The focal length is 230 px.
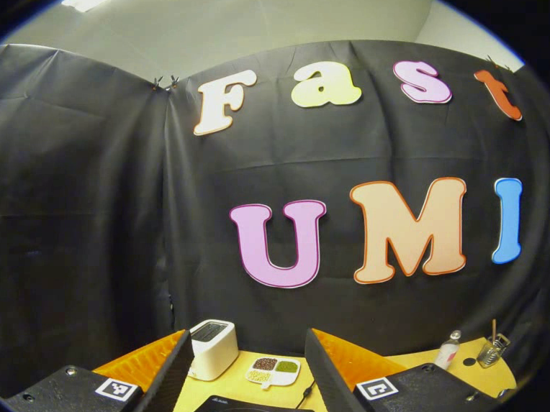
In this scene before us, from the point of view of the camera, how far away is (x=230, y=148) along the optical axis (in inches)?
29.72

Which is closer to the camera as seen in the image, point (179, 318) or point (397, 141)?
point (397, 141)

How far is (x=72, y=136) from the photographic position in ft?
1.611

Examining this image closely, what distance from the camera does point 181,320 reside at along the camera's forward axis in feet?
2.388

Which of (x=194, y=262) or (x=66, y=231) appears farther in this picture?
(x=194, y=262)

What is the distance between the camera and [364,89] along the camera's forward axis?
24.23 inches

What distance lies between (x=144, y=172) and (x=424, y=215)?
96.1 cm

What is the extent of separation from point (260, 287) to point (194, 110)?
0.821 metres

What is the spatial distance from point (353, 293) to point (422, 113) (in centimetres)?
65.2

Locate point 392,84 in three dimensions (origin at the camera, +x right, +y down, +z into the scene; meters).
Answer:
(0.395, -0.461, 0.584)

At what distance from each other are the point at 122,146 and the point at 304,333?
97.6 centimetres

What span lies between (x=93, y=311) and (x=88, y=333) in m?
0.087

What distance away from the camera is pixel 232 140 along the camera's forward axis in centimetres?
75.4

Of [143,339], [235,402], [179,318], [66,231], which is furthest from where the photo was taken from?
[179,318]

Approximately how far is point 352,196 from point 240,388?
67.6 cm

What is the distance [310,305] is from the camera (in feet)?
2.022

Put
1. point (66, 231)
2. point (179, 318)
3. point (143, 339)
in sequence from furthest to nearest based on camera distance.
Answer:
point (179, 318) → point (143, 339) → point (66, 231)

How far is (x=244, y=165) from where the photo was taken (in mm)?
727

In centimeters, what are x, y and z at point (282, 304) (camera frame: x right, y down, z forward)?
(2.9, 33.9, 64.3)

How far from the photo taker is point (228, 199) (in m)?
0.741

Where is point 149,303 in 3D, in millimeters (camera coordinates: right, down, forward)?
(-455, 400, 678)

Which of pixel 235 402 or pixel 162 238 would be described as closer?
pixel 235 402

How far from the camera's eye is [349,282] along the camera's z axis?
58.7cm
